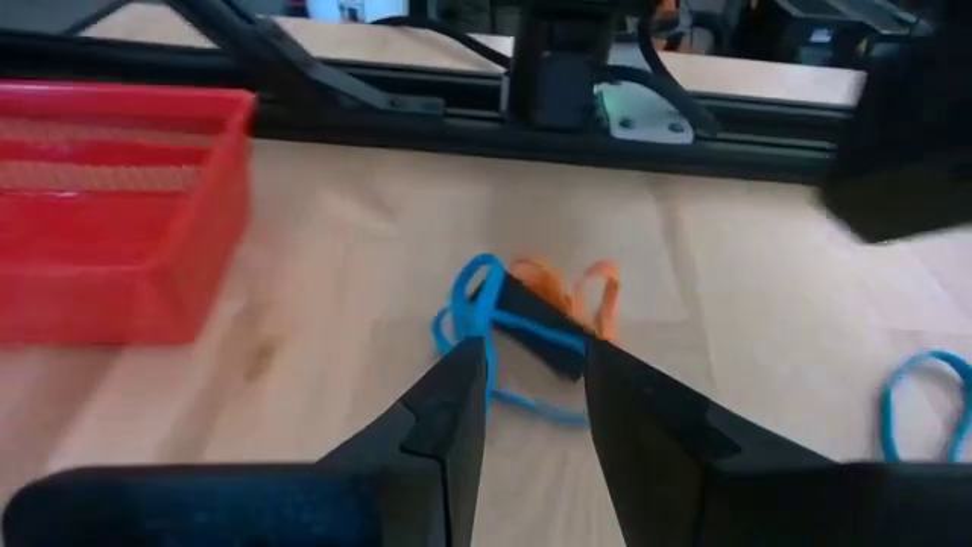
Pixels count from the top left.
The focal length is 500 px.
**Question:** how do i move the hand so it points straight at the red basket located at column 126, row 154, left/right and up/down
Reply in plain English.
**Answer:** To point right at the red basket located at column 126, row 154, I need to shift 186mm left and 27mm up.

**Question:** How far past the fingertips, in the pointing direction, is the red basket located at column 126, row 154? Reply in plain English.
**Answer:** The along-axis distance from the fingertips to the red basket located at column 126, row 154 works out to 145mm.

